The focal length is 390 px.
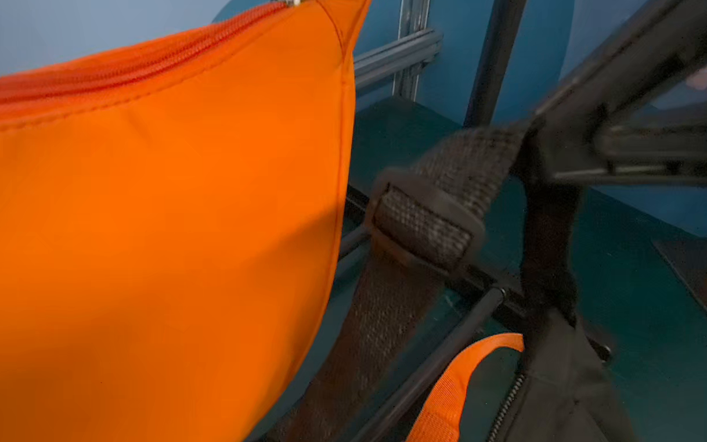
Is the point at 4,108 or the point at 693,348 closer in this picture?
the point at 4,108

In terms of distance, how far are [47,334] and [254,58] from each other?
107 mm

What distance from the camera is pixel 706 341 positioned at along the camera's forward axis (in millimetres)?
399

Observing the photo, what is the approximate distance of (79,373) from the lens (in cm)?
11.0

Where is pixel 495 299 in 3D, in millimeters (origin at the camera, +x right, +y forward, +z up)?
(144, 384, -77)

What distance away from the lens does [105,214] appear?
11.4 centimetres

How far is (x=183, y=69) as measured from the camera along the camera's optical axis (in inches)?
5.39

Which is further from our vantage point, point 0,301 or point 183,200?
point 183,200

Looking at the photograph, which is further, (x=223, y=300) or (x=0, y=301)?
(x=223, y=300)

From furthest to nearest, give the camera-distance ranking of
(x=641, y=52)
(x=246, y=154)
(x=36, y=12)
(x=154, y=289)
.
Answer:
(x=36, y=12)
(x=246, y=154)
(x=154, y=289)
(x=641, y=52)

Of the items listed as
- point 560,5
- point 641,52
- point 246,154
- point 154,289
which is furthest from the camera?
point 560,5

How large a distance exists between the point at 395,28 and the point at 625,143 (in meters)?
0.675

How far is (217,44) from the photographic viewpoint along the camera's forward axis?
14.8 cm

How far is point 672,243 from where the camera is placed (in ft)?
1.673

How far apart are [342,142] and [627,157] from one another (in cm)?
11.8

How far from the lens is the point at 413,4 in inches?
27.44

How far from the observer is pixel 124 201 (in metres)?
0.118

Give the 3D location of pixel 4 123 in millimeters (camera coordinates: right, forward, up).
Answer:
(-86, 103, 21)

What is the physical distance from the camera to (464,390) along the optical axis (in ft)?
1.089

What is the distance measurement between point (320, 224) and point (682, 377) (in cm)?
42.0

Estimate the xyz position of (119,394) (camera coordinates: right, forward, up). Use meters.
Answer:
(-0.074, 0.118, -0.051)

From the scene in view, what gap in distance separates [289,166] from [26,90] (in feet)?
0.260
